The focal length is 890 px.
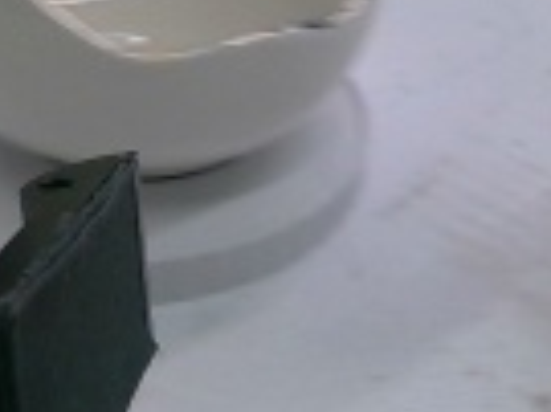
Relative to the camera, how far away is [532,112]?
1.144 feet

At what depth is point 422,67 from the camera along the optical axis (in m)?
0.369

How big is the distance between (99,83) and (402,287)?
105mm

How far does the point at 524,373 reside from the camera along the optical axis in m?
0.235

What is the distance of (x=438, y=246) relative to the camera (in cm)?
27.4

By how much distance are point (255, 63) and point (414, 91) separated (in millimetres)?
149

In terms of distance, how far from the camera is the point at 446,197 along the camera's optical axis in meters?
0.296

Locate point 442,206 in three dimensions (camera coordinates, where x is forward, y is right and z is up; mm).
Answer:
(291, 56, 0)

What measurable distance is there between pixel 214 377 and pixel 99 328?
0.450 ft

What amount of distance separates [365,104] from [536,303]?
3.84 inches

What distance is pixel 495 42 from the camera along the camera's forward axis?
397mm

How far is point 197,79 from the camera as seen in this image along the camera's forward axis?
0.211 metres

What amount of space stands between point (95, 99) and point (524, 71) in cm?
22.4

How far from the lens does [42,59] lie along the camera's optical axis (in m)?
0.209

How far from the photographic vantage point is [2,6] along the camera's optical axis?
203 mm

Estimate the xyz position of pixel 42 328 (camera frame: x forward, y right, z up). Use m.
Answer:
(0.077, -0.020, -0.010)

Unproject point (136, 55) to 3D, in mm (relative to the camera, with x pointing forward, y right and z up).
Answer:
(204, -31, 34)
